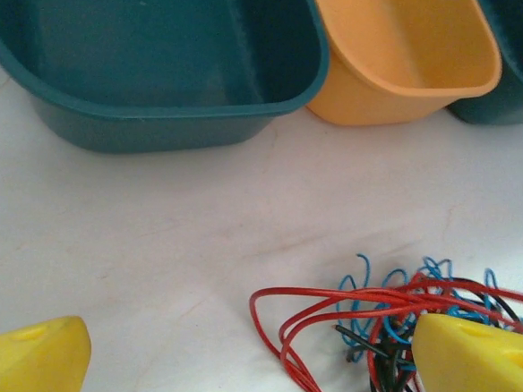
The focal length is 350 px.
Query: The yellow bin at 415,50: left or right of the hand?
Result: right
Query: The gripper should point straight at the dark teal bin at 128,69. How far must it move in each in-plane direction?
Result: left by 7 cm, up by 5 cm
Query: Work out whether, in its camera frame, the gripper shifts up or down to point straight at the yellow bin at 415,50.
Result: up
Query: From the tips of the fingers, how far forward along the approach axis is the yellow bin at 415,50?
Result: ~28 cm
